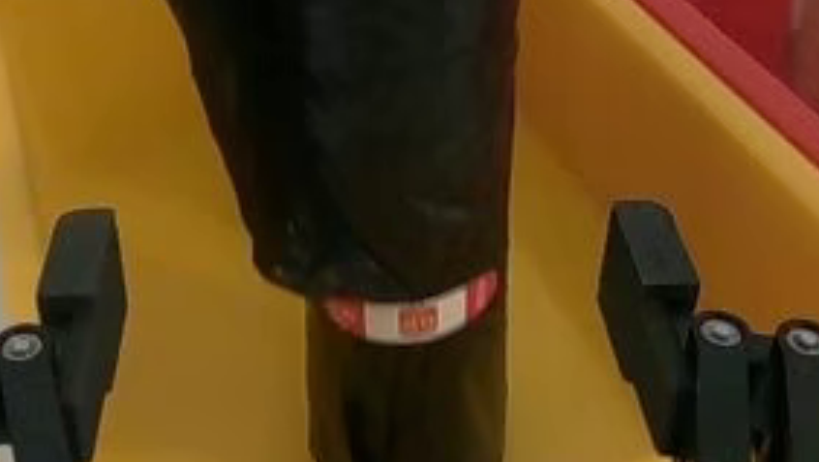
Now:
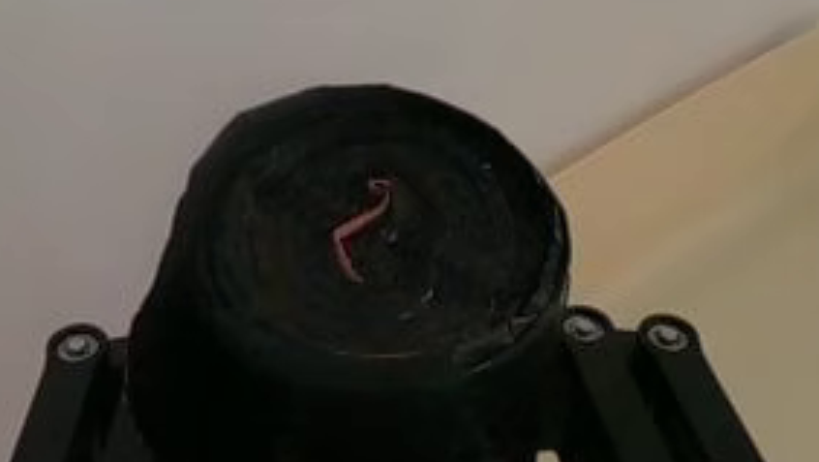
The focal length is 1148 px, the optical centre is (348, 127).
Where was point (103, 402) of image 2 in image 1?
on the gripper
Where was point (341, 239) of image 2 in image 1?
moved
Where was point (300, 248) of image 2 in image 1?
moved
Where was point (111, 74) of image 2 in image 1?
out of view
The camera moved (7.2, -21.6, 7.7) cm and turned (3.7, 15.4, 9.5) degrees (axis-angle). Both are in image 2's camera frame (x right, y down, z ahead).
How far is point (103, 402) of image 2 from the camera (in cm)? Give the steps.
Same point in image 1: it moves with the camera, so can't triangulate
Depth: about 15.6 cm
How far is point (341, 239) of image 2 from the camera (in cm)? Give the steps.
Same point in image 1: it moved, so can't triangulate
Depth: about 14.0 cm
